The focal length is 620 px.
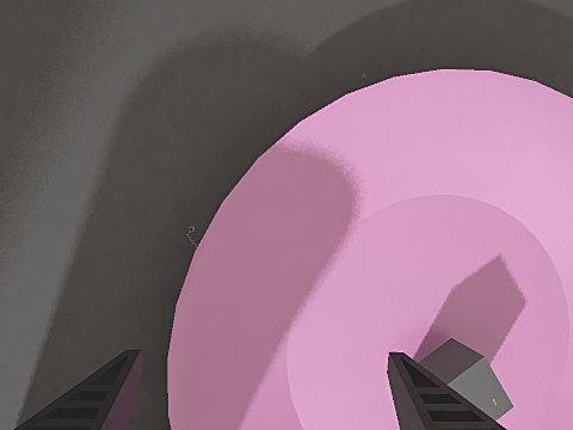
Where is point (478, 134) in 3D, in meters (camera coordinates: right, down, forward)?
(0.079, -0.033, 0.255)

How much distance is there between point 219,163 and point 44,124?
0.066m

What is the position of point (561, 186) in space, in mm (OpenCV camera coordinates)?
(119, -12, 270)

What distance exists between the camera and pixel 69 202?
23.1 centimetres

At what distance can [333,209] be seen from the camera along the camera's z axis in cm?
24.9

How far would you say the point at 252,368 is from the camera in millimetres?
245

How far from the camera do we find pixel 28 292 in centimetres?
23.0

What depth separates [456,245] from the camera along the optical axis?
268 mm

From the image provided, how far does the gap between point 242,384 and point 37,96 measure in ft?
0.439

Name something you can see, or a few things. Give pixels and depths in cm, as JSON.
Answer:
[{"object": "plate", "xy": [426, 263], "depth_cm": 26.6}, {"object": "cube", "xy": [468, 376], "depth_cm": 24.6}]

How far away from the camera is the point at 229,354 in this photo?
0.780 ft

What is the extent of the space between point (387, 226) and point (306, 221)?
0.123 feet

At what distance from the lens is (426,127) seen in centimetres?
24.8

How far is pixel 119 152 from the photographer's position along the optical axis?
0.234 metres

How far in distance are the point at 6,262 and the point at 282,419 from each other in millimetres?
125
